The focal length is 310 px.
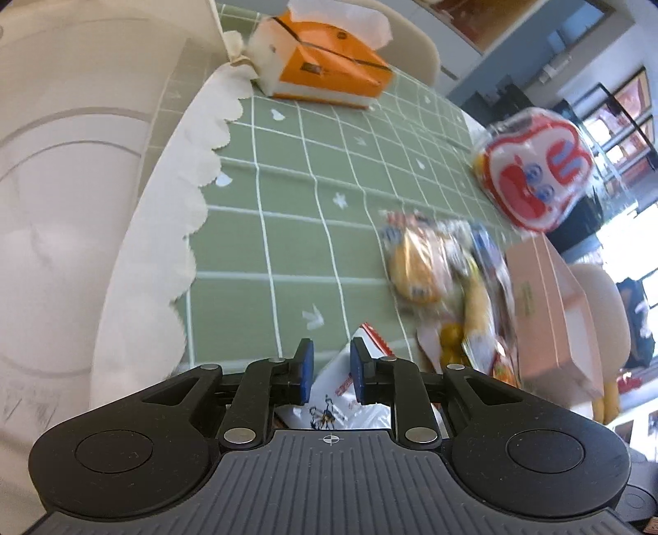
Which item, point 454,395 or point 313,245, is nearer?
point 454,395

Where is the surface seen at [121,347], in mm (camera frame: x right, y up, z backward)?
(-94, -34, -113)

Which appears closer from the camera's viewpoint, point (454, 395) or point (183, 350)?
point (454, 395)

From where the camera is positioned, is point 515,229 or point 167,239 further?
point 515,229

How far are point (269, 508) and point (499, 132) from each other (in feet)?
1.79

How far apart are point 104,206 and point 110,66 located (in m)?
0.18

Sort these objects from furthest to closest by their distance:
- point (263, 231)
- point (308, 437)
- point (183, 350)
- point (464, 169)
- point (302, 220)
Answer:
point (464, 169), point (302, 220), point (263, 231), point (183, 350), point (308, 437)

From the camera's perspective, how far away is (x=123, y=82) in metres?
0.19

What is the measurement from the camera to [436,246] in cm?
25.9

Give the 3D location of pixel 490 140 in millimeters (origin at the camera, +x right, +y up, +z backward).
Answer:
(264, 217, -424)

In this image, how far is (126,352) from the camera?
11.5 centimetres

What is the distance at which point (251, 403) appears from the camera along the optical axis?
0.238ft

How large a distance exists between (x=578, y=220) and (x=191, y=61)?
2280 millimetres

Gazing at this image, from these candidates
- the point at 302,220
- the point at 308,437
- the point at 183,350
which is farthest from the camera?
the point at 302,220

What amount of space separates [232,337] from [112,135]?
175 millimetres

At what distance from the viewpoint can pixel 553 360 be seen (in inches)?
10.36

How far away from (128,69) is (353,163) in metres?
0.25

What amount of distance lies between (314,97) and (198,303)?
26.3 cm

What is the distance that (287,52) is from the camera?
0.24m

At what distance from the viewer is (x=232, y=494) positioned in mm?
42

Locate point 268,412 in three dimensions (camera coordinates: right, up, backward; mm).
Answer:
(-15, -35, -71)

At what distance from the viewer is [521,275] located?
36.4 cm

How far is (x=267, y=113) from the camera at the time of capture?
261 mm
